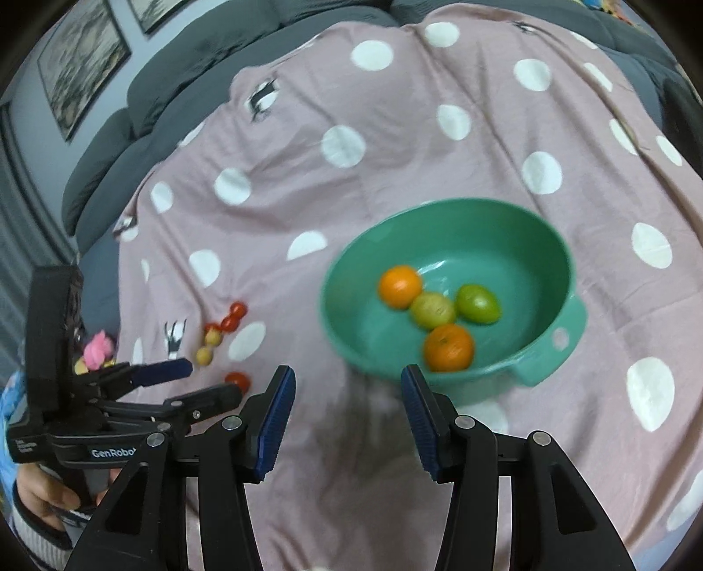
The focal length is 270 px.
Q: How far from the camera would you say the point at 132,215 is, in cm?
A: 46.4 centimeters
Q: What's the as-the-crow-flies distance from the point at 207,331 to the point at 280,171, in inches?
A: 11.4 inches
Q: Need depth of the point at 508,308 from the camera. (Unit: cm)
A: 22.3 centimeters
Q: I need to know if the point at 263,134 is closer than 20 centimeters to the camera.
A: no
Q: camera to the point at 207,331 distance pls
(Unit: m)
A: 0.404 meters
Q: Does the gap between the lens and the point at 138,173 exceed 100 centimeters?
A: no
